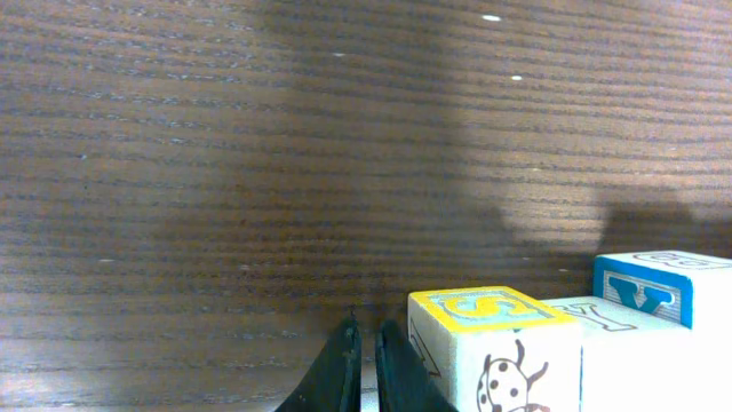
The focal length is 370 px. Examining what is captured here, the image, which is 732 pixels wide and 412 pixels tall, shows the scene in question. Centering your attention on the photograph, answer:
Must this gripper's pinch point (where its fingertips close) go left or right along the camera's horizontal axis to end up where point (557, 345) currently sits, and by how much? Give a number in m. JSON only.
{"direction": "right", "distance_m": 0.038}

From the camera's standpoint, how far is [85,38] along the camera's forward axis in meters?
0.082

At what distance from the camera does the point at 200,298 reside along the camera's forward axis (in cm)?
9.1

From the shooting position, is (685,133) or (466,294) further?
(685,133)

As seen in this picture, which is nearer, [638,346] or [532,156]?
[638,346]

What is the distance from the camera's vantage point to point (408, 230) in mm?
101

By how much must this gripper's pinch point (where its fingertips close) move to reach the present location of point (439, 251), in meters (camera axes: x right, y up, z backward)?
(0.021, 0.021, -0.008)

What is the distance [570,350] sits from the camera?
0.074 meters

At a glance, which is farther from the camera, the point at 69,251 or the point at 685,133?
the point at 685,133

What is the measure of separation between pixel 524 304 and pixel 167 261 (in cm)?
8.5

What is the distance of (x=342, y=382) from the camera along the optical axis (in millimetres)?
64

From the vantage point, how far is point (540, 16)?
106 millimetres

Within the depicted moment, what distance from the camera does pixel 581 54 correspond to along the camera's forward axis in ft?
0.360

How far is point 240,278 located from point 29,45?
6.9 centimetres

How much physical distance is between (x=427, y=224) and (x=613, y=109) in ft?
0.229

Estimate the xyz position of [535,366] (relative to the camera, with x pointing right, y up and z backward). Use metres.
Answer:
(0.033, -0.031, -0.072)

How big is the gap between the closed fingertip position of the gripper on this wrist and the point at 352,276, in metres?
0.016

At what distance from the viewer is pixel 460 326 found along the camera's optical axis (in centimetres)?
7.3

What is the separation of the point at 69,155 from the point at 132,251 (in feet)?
0.084

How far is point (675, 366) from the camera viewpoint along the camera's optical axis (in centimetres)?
8.2

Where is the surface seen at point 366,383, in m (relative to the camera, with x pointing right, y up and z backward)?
(-0.001, -0.048, -0.100)

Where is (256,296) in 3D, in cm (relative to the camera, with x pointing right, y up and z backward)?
(-2.8, -2.3, -9.3)

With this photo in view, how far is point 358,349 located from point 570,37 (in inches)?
4.17

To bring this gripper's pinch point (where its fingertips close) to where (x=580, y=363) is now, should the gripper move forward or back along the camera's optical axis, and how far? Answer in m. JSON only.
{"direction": "back", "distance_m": 0.019}

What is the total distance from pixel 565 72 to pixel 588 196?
1.48 inches
